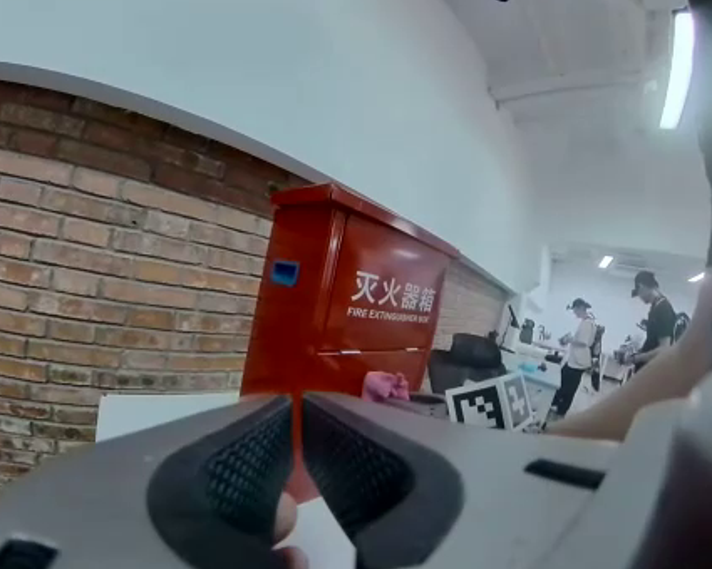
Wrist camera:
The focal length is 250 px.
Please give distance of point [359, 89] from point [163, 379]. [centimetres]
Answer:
About 105.1 centimeters
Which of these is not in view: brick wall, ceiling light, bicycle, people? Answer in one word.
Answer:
Bicycle
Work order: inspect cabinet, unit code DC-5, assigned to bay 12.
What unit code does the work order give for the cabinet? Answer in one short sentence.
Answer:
The unit code is DC-5.
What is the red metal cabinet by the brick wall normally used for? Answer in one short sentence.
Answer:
It is used for storing fire extinguishers.
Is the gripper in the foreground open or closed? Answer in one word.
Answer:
Closed
